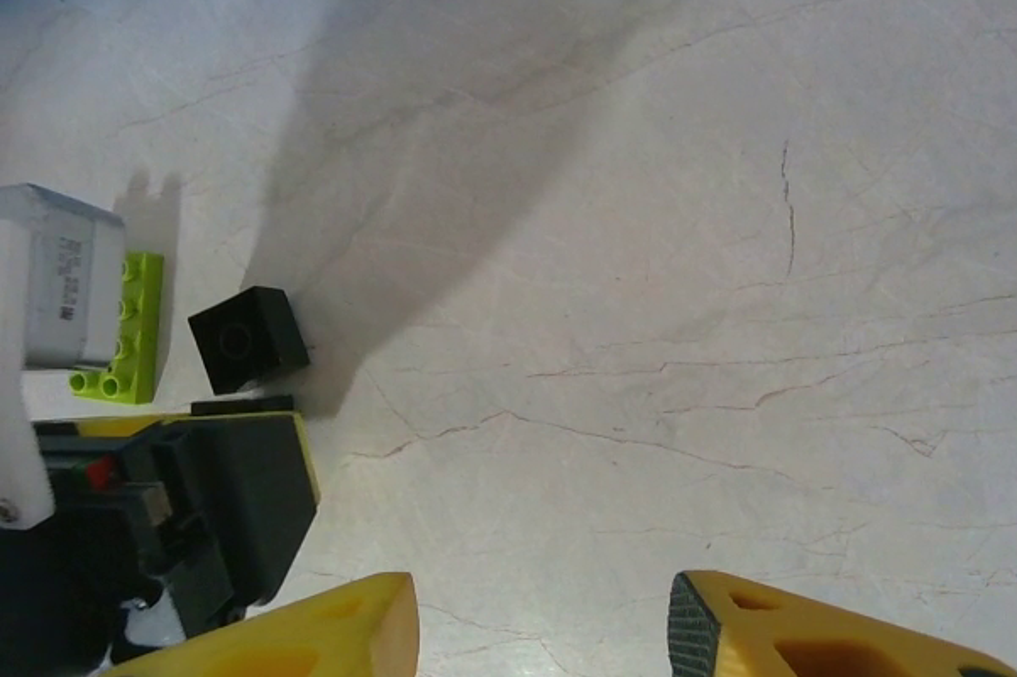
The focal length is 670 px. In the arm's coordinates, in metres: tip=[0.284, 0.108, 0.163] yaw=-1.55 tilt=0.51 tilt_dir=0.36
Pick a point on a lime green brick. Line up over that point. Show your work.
Lime green brick: pixel (126, 381)
Where the gripper would land: (618, 461)
Error right in the image ≈ -0.199 m
Error up in the image ≈ 0.031 m
Image right, in the arm's axes = (cos(yaw), sin(yaw)) = (cos(-1.55), sin(-1.55)) = (0.021, -1.000)
Image up, in the arm's axes = (-sin(yaw), cos(yaw)) = (1.000, 0.021)
Move = error right · image right + error up · image up = -0.199 · (0.021, -1.000) + 0.031 · (1.000, 0.021) = (0.027, 0.200) m
Goal = tip + move = (0.284, 0.108) + (0.027, 0.200) = (0.311, 0.308) m
Distance to move = √(0.027² + 0.200²) = 0.202 m
Lined up before the move (within 0.02 m)? 0.202 ≥ 0.02, so no
